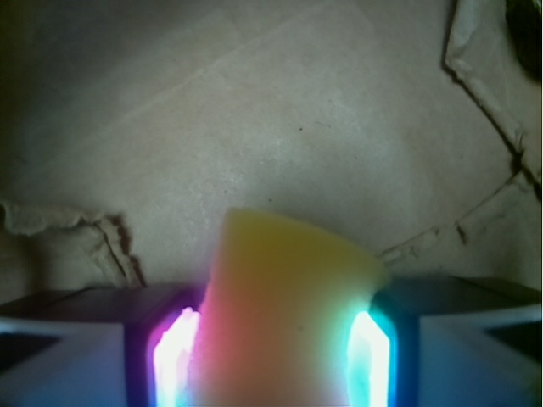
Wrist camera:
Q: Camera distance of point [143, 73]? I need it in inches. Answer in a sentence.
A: Seen from the camera, point [143, 73] lies at a depth of 2.5 inches.
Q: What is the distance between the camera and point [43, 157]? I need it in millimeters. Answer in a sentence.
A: The depth of point [43, 157] is 64 millimeters.
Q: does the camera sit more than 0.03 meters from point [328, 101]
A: yes
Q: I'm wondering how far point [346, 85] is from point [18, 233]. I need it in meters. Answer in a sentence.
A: In the real scene, point [18, 233] and point [346, 85] are separated by 0.086 meters, point to point.
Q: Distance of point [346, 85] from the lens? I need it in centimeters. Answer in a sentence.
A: Point [346, 85] appears at a camera distance of 6.6 centimeters.
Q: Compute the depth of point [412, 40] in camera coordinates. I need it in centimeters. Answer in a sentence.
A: Relative to the camera, point [412, 40] sits at a depth of 6.7 centimeters.
